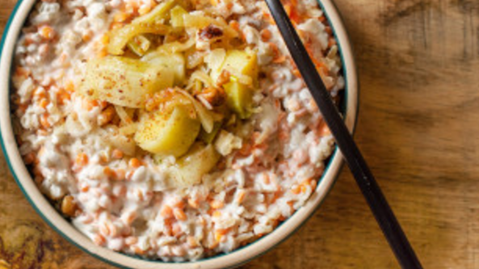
Query: The risotto in bowl seen at 168,98 is how far from the camera?
Result: around 44.7 centimetres
Query: Find the depth of the ceramic bowl seen at 55,213.
Result: around 46.3 centimetres
